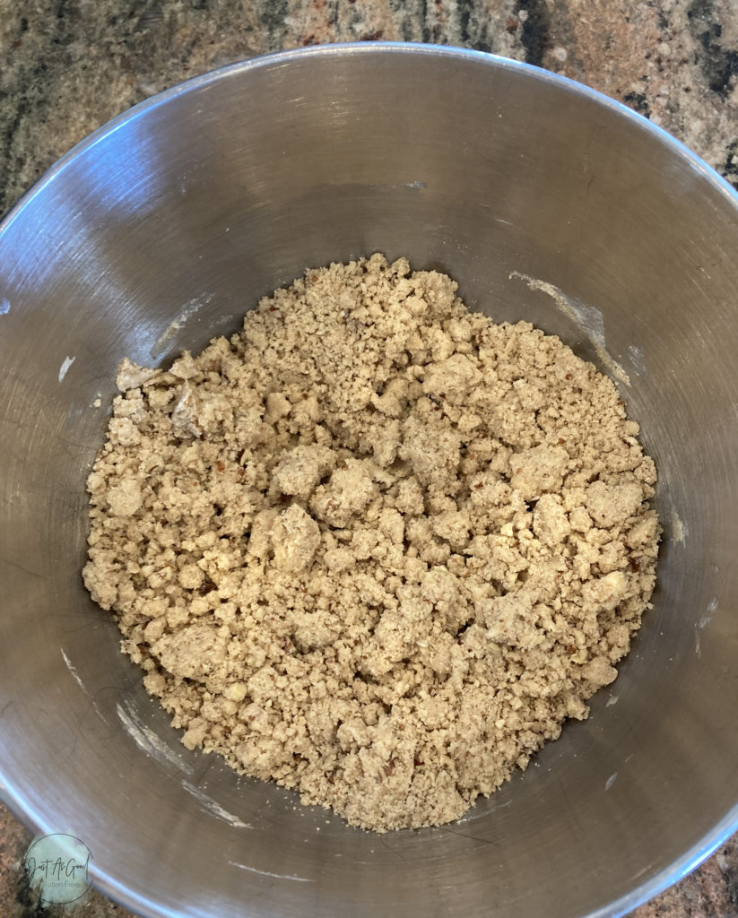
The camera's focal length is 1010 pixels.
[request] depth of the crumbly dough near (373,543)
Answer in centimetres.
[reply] 29.1 centimetres
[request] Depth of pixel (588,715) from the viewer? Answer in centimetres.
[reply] 28.6 centimetres
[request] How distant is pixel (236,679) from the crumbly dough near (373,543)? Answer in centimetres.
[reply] 5.4 centimetres
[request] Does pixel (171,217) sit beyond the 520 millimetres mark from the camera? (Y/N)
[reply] N
